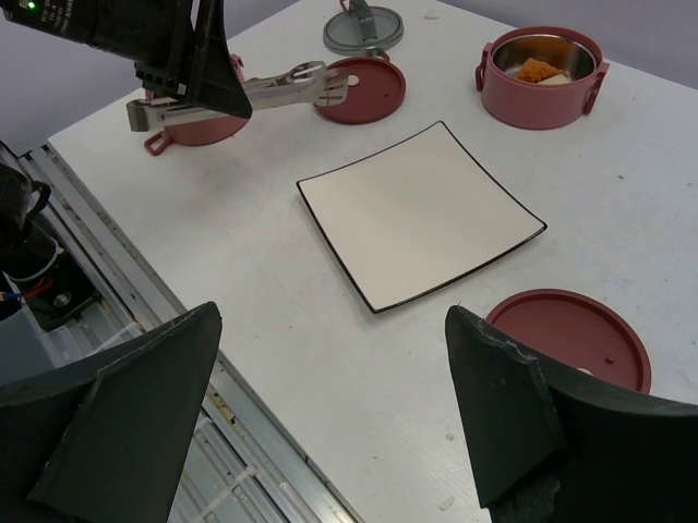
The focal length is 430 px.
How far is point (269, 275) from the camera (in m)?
0.492
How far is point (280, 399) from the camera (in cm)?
40.9
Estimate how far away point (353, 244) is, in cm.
48.8
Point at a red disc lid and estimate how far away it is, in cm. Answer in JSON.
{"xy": [570, 327], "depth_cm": 41.1}
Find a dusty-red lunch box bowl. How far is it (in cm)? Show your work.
Location: (529, 106)
Opposite edges: (476, 77), (603, 77)
Size in the image = 603 - 476 = 127 px
True size: about 16.4 cm
Distance from the camera = focal length * true size / size in the image = 430 * 16.4 / 127 = 55.5 cm
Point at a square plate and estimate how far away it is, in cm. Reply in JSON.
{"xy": [412, 217], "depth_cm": 50.6}
